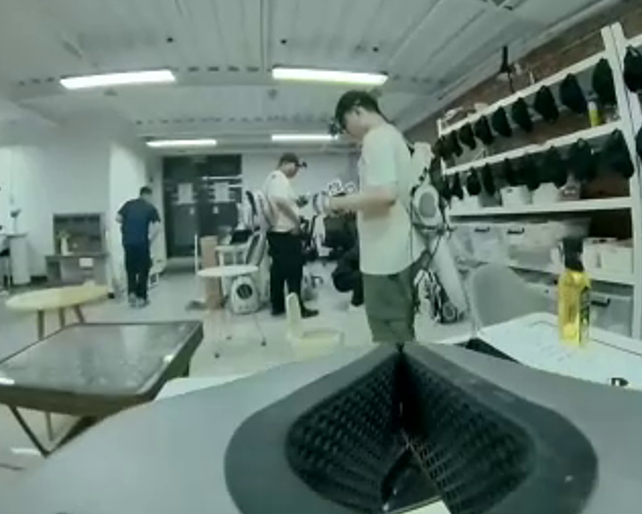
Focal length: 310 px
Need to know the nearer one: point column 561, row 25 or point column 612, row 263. Point column 612, row 263.
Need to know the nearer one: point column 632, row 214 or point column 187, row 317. Point column 632, row 214.
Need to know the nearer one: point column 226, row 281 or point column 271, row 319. Point column 271, row 319.
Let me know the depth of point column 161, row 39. 2.70 m.
